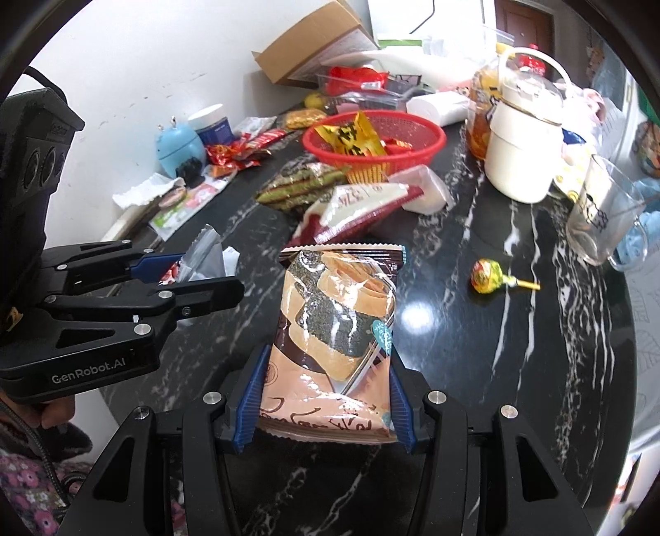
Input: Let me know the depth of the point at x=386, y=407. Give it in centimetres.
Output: 9.1 centimetres
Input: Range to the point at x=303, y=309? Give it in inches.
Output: 4.5 inches
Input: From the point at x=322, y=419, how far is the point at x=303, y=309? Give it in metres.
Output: 0.049 metres
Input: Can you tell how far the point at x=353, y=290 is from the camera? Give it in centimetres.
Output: 11.7 centimetres
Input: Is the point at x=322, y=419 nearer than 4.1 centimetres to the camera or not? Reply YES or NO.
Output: NO
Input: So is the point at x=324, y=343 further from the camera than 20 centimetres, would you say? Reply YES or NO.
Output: NO
